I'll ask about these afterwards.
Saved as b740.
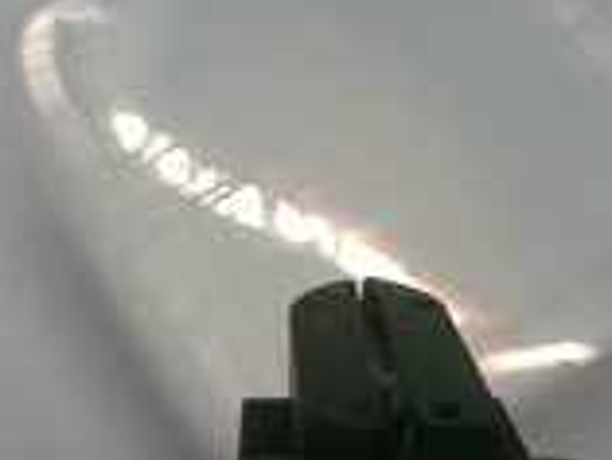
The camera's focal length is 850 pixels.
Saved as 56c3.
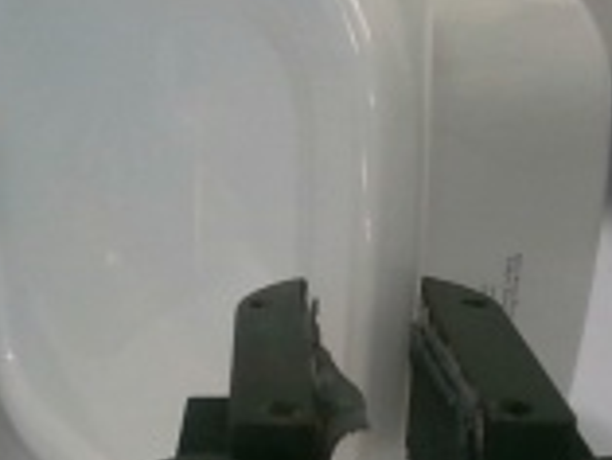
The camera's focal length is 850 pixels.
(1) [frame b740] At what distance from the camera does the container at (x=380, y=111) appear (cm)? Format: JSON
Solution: {"value_cm": 23}
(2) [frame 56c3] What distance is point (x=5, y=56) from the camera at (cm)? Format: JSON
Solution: {"value_cm": 18}
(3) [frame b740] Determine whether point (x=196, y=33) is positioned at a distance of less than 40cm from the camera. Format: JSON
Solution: {"value": true}
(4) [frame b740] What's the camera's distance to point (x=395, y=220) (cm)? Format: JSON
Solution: {"value_cm": 22}
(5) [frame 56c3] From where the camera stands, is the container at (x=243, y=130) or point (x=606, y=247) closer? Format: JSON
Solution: {"value": "container at (x=243, y=130)"}
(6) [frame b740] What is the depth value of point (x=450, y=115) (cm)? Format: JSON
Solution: {"value_cm": 23}
